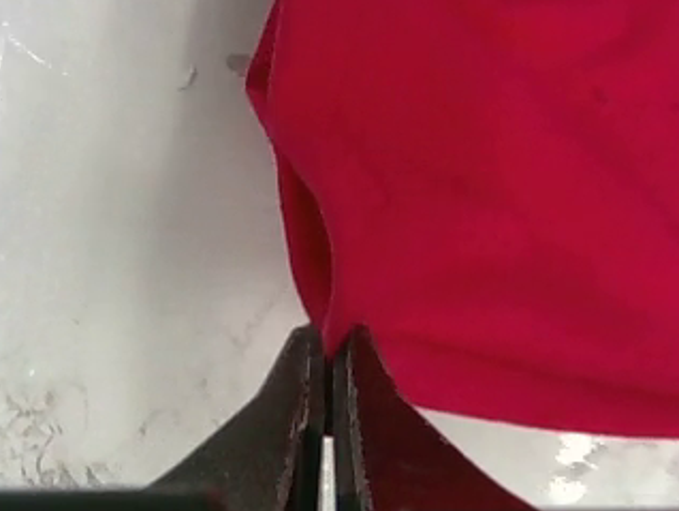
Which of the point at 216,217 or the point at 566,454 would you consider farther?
the point at 566,454

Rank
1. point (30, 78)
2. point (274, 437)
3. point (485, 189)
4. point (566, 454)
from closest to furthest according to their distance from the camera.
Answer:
point (274, 437)
point (30, 78)
point (485, 189)
point (566, 454)

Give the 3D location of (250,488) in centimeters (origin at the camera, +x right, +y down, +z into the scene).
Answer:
(-0.8, 2.2, 7.9)

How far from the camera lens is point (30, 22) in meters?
0.17

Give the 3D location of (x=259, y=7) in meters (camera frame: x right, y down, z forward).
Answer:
(-0.017, -0.053, 0.179)

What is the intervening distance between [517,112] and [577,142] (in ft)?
0.06

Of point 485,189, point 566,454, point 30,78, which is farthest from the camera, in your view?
point 566,454

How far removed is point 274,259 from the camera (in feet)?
0.63

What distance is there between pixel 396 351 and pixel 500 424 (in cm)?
4.4

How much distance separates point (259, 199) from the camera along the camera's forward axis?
0.19 metres

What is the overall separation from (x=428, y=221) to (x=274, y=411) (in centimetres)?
9.6

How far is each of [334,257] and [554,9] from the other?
0.08 m

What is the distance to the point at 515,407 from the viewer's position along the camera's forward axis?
20.8cm

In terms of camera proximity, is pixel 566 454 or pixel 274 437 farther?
pixel 566 454

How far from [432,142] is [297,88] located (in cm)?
3.3

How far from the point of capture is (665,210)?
8.21 inches

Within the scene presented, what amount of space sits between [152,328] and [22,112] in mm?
54

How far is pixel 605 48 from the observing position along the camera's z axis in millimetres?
196

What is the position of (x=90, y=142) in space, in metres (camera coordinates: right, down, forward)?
(-0.053, -0.024, 0.176)

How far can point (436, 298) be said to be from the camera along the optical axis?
0.19m

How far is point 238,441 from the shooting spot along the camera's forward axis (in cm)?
9.2

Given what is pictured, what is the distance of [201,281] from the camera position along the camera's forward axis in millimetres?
189

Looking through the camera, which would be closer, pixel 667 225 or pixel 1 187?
pixel 1 187
